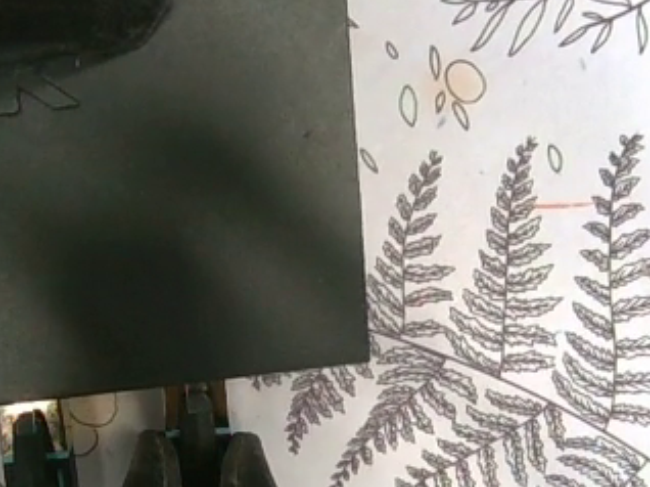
<question>Camera-to-spot at pixel column 272, row 457 range?
[a] 22.2cm
[b] 15.4cm</question>
<answer>b</answer>
<question>Camera-to-spot at pixel column 581, row 481 range?
[a] 11.4cm
[b] 16.5cm</question>
<answer>b</answer>
<question>Camera-to-spot at pixel column 330, row 242 range?
[a] 7.2cm
[b] 12.8cm</question>
<answer>b</answer>
<question>Camera-to-spot at pixel column 50, row 318 range?
[a] 11.6cm
[b] 52.1cm
[c] 31.6cm
[d] 19.1cm</question>
<answer>a</answer>
<question>Camera-to-spot at pixel column 552, row 232 range?
[a] 9.4cm
[b] 16.0cm
[c] 5.5cm</question>
<answer>b</answer>
<question>Camera-to-spot at pixel column 495, row 185 range?
[a] 93.0cm
[b] 15.7cm
[c] 28.5cm
[d] 51.5cm</question>
<answer>b</answer>
<question>Looking at this photo, what's the depth of the spot at pixel column 512, row 336?
[a] 16.0cm
[b] 45.3cm
[c] 32.0cm
[d] 22.6cm</question>
<answer>a</answer>
<question>Distance from the spot at pixel column 552, row 232 to the spot at pixel column 50, row 318?
[a] 20.6cm
[b] 9.5cm</question>
<answer>b</answer>
